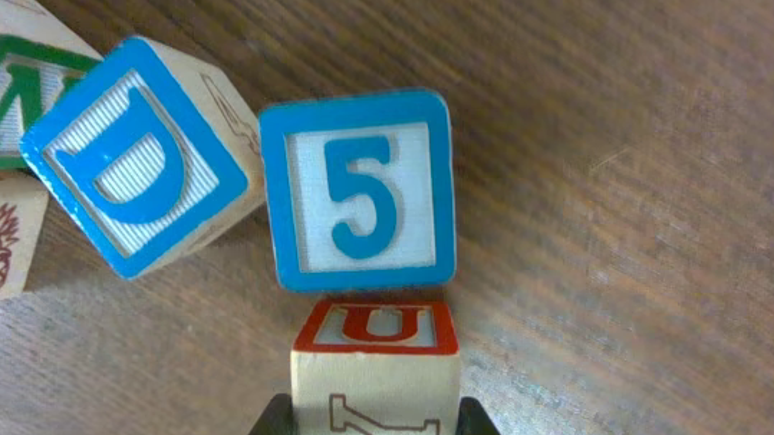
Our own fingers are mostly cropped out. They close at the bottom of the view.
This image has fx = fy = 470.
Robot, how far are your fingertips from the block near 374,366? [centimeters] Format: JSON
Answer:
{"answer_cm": 2.2}
